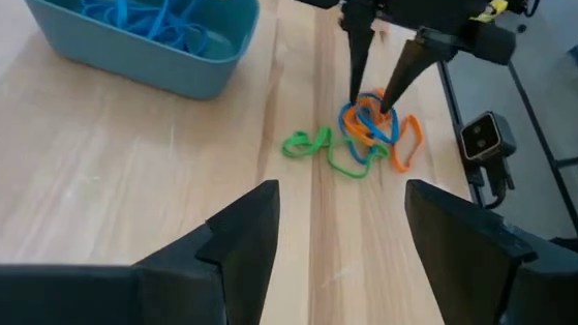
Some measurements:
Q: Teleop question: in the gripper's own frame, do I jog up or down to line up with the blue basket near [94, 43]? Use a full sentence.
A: To aim directly at the blue basket near [94, 43], the end effector must shift, in its own frame, up.
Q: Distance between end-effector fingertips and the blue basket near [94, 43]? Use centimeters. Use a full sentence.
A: From the fingertips, the distance to the blue basket comes to 22.0cm.
